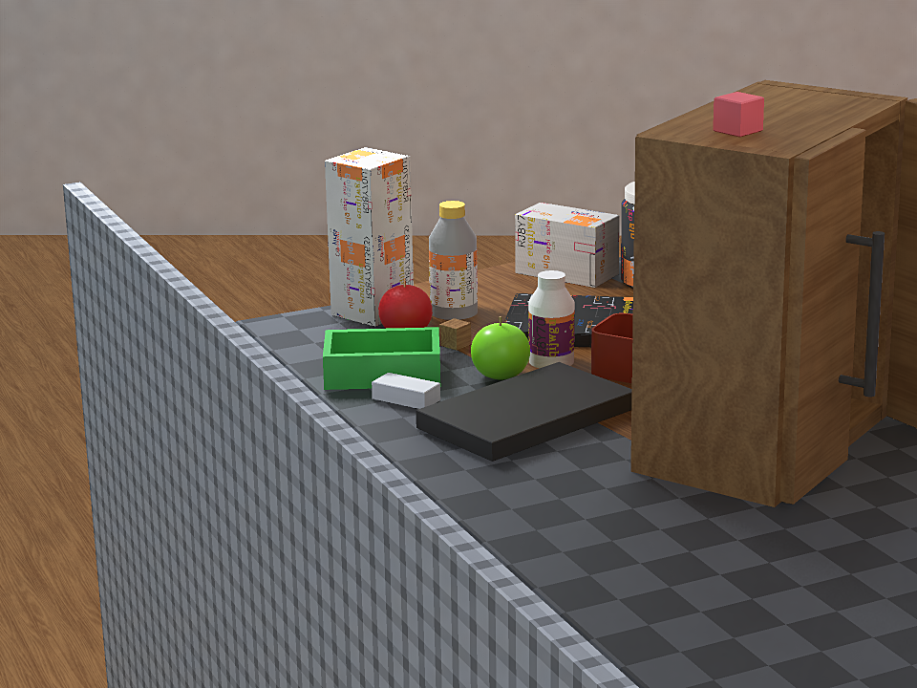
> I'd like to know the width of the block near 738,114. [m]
~0.04 m
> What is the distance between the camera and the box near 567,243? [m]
~2.45 m
